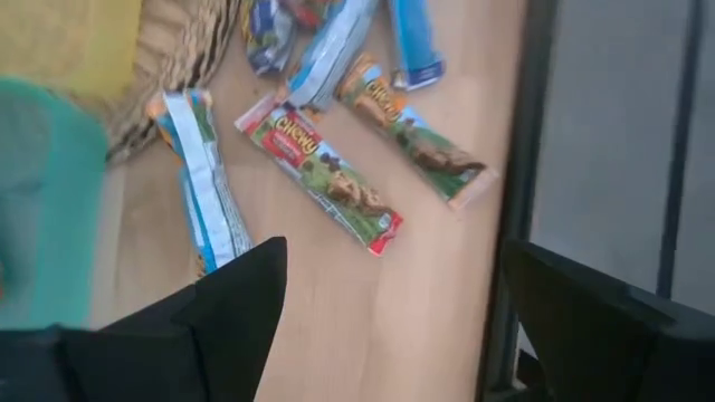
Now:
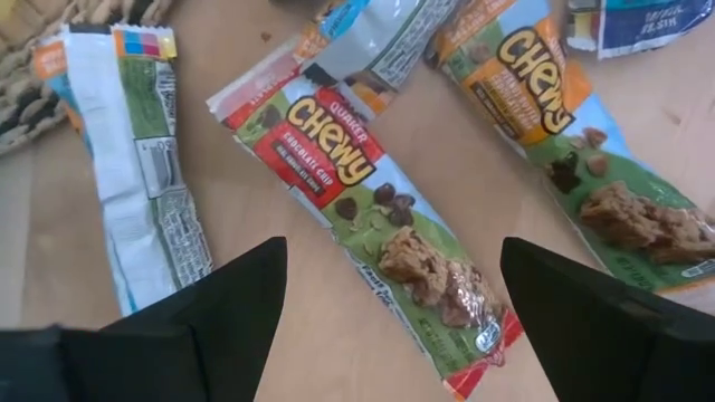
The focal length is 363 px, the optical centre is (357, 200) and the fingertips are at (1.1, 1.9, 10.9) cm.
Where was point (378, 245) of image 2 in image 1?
[325, 182]
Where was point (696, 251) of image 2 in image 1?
[460, 165]
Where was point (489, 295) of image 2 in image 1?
[382, 201]
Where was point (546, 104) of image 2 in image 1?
[387, 109]
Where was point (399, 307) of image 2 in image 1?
[340, 214]
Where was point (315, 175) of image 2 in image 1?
[292, 151]
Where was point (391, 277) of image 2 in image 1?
[334, 198]
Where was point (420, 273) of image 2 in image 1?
[347, 191]
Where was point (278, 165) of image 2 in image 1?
[274, 149]
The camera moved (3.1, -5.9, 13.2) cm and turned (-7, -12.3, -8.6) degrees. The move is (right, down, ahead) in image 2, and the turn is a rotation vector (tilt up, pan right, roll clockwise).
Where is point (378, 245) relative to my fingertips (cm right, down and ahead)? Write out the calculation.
Match in image 1: (325, 182)
Lens distortion: small
With the camera's turn undone = (325, 182) rotated by (7, 12.3, 8.6) degrees = (410, 138)
Parallax in y = 138 - 245 = -107 px
Pixels from centre = 138 - 200 = -62 px
Depth = (focal length × move down - pixels from centre × move ahead) / parallax = (363 × (-5.9) - (-62) × 13.2) / (-107) = (-2141.7 - (-818.4)) / (-107) = -1323.3 / (-107) = 12.4 cm
Right of the camera = (x - centre x) × depth / focal length = (378 - 357) × 12.4 / 363 = 0.7 cm
Down from the camera = (y - centre y) × depth / focal length = (245 - 200) × 12.4 / 363 = 1.5 cm
Offset = (right, down, depth) - fingertips = (0.7, 1.5, 12.4) - (1.1, 1.9, 10.9) = (-0.4, -0.4, 1.5) cm
Would closing now pinch that exact spot? maybe
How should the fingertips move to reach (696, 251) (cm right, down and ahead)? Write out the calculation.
Match in image 1: (460, 165)
Lens distortion: small
With the camera's turn undone = (460, 165) rotated by (7, 12.3, 8.6) degrees = (562, 138)
Parallax in x = 562 - 696 = -134 px
Pixels from centre = 562 - 357 = 205 px
Depth = (focal length × move right - pixels from centre × move ahead) / parallax = (363 × 3.1 - 205 × 13.2) / (-134) = (1125.3 - 2706) / (-134) = -1580.7 / (-134) = 11.8 cm
Right of the camera ≈ 11.2 cm
Down from the camera ≈ 1.7 cm
Offset = (right, down, depth) - fingertips = (11.2, 1.7, 11.8) - (1.1, 1.9, 10.9) = (10.1, -0.2, 0.9) cm
Would closing now pinch that exact spot? no
